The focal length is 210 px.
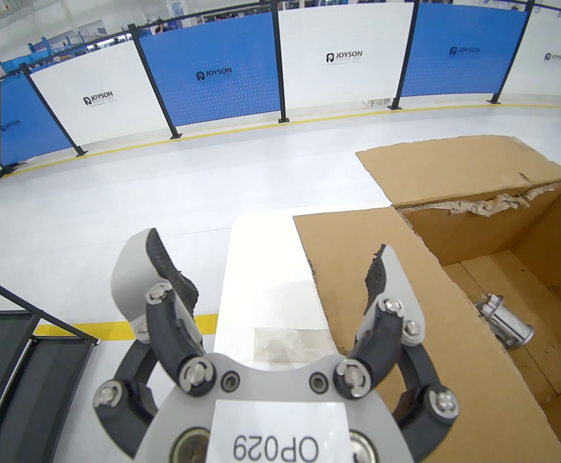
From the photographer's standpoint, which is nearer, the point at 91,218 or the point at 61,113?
the point at 91,218

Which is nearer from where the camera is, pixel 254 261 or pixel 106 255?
pixel 254 261

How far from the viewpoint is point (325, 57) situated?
2206mm

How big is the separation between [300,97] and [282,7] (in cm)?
84.1

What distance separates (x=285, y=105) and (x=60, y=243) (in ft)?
8.641

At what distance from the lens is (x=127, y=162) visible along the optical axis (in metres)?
2.307

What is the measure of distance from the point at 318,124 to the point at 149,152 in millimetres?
2031

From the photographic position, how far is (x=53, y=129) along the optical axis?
2.485 meters

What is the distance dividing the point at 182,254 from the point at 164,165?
134.0cm

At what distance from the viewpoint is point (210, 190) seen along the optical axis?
1.750 meters

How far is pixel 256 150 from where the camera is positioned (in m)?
2.178

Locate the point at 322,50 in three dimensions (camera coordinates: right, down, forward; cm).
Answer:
(54.8, -200.6, 216.1)

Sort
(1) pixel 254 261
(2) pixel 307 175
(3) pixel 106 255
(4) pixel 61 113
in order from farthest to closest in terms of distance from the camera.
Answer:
(4) pixel 61 113
(2) pixel 307 175
(3) pixel 106 255
(1) pixel 254 261

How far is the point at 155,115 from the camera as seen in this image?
2.511 meters

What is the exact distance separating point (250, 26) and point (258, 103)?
0.713m

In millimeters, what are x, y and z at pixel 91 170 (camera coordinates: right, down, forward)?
(-2024, -748, 2256)

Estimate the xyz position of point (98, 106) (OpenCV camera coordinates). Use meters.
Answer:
(-2.101, -1.575, 2.384)

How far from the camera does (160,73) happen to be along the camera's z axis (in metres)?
2.223

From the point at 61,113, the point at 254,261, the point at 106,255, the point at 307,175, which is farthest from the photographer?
the point at 61,113

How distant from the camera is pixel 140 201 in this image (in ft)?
5.700

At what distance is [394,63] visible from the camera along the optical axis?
7.392ft

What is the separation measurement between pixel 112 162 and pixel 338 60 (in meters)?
2.793

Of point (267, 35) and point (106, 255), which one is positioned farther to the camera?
point (267, 35)
